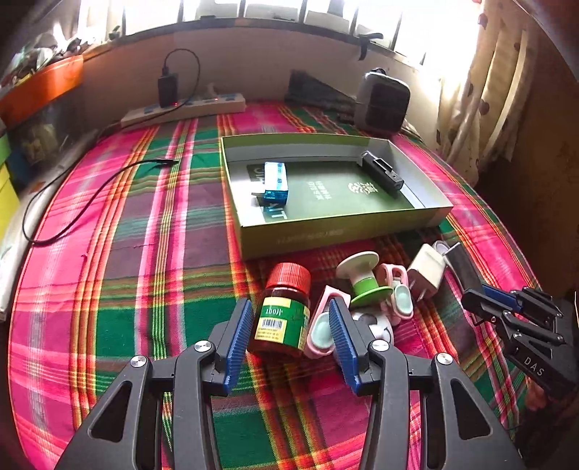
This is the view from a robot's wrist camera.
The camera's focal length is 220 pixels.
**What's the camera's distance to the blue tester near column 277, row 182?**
It's 20.4 centimeters away.

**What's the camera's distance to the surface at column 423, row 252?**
It's 17.4 centimeters away.

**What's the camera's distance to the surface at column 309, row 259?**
It's 17.6 centimeters away.

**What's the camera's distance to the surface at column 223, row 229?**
It's 18.4 centimeters away.

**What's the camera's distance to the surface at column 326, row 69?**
It's 42.8 centimeters away.

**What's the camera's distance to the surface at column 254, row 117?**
It's 36.3 centimeters away.

